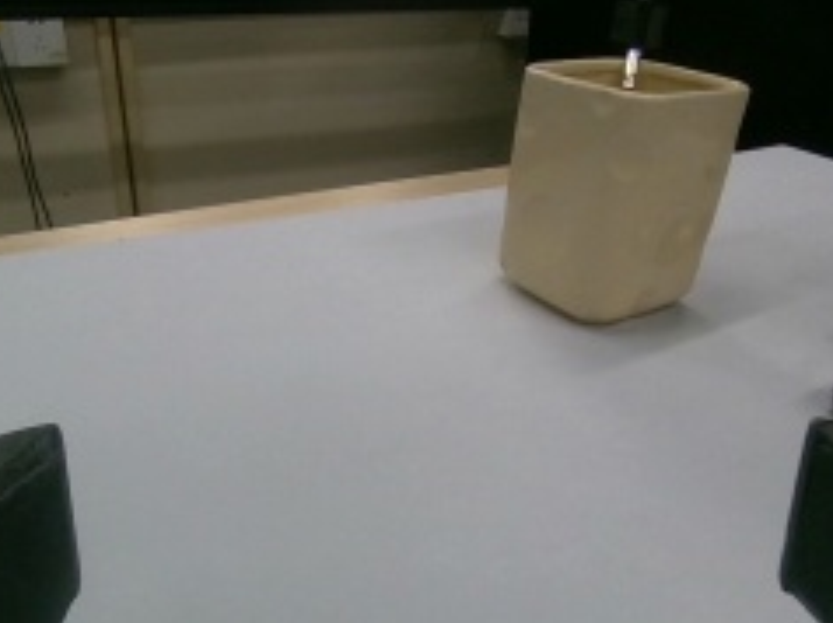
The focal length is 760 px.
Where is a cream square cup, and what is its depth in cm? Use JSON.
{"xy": [624, 148], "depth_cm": 31.7}
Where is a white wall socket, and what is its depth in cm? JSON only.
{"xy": [29, 40], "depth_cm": 126.4}
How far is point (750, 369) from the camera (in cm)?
33.9
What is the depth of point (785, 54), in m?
0.953
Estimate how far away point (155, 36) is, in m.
1.396
